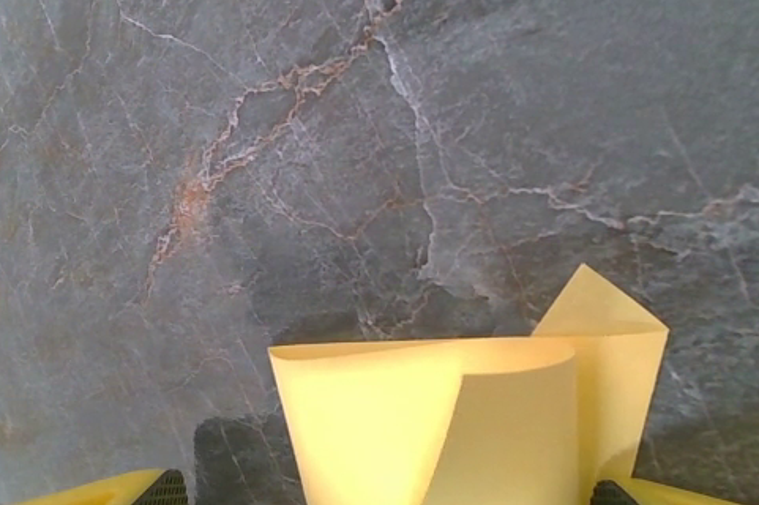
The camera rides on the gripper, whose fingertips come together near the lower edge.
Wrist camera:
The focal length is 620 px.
gripper-frame offset to the paper near x=463, y=445: right by 0.011 metres, up by 0.006 metres, forward by 0.005 metres
